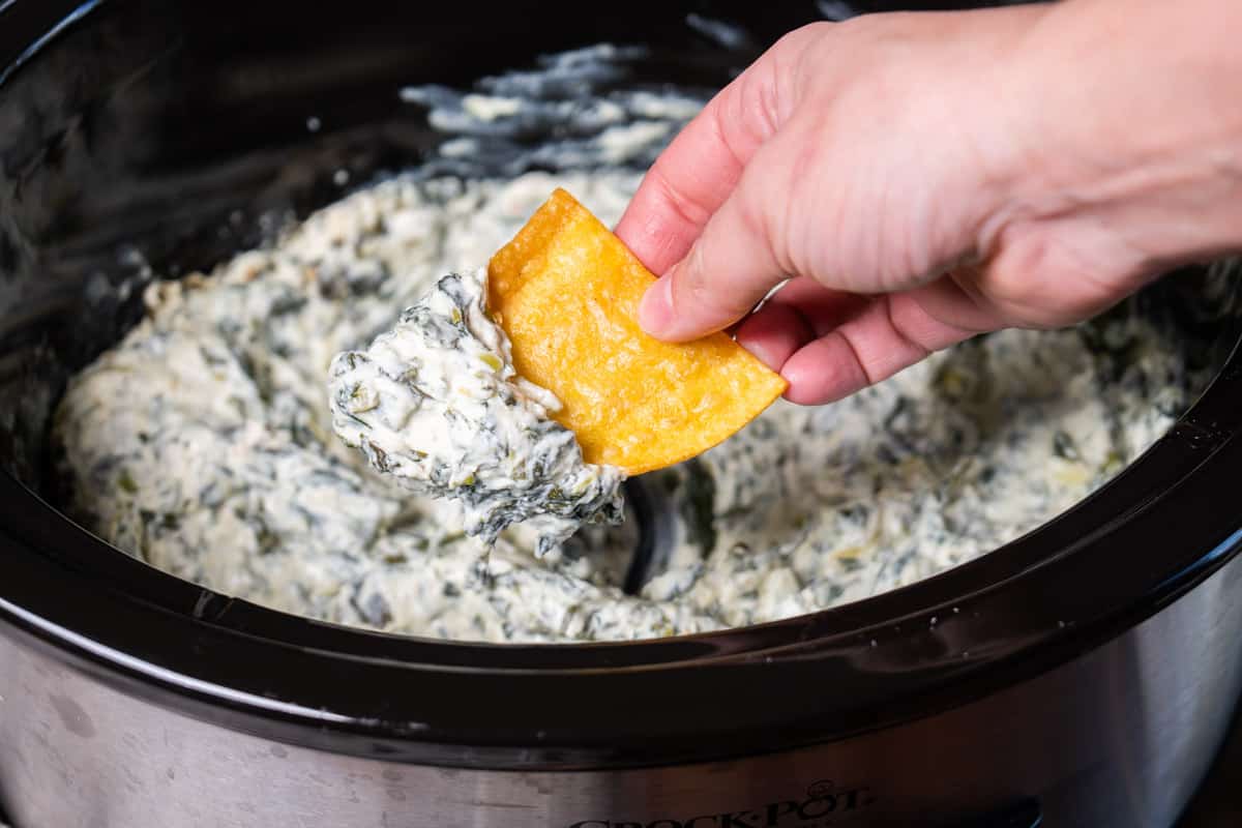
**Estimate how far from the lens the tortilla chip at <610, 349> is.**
Approximately 42.8 centimeters.

